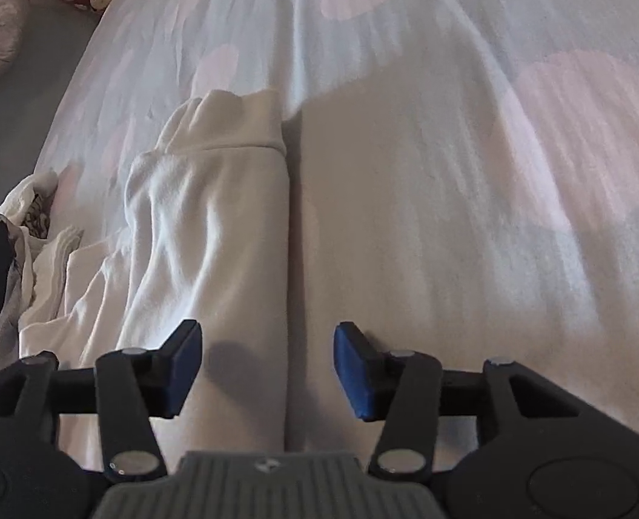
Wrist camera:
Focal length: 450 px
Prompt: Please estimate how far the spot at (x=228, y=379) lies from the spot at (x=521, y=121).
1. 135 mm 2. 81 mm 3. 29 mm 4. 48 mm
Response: 1.

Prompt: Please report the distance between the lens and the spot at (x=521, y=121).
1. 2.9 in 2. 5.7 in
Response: 2.

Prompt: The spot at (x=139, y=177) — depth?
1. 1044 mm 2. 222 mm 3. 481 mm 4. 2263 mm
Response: 2.

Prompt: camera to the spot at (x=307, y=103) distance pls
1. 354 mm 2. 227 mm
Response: 2.

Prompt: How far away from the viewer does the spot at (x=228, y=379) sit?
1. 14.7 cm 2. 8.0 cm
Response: 1.

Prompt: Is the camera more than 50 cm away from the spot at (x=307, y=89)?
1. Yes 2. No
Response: 2.

